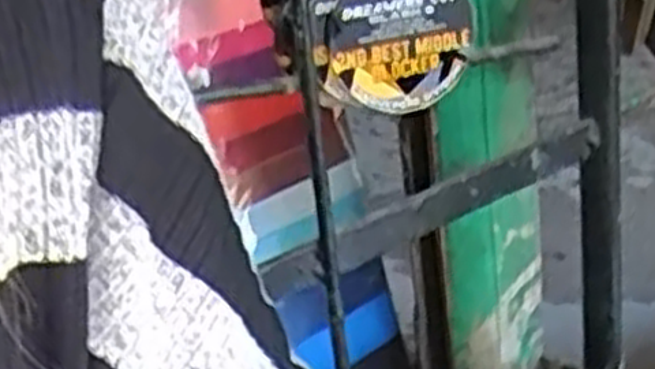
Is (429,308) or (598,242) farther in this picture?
(429,308)

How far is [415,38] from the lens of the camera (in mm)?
515

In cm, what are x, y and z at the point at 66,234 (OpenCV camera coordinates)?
(-5.2, 1.0, 21.2)

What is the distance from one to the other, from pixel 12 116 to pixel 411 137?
542 mm

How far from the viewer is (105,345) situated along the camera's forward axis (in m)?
0.227

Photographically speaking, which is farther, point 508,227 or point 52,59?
point 508,227

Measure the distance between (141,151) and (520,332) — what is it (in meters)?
0.630

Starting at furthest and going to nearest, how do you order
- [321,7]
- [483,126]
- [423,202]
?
[483,126] > [423,202] > [321,7]

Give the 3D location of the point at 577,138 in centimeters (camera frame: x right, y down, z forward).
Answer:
(15.7, -2.9, 64.9)

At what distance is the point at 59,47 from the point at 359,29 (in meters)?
0.304

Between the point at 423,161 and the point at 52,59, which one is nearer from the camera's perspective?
the point at 52,59

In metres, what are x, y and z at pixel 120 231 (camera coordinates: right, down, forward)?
(-0.044, 0.010, 0.224)

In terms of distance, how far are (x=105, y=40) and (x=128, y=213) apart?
38 mm

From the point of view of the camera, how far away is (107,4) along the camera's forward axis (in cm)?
23.0

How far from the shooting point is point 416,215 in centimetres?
57.5

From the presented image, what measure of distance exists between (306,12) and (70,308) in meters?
0.287

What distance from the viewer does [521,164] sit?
24.04 inches

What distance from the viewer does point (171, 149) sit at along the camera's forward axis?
24.4 cm

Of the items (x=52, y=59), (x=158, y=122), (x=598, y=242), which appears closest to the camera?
(x=52, y=59)

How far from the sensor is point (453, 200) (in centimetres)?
58.9

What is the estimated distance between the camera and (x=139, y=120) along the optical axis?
0.235 metres

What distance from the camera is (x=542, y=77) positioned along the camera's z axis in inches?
27.62

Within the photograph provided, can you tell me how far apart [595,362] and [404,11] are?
333 millimetres
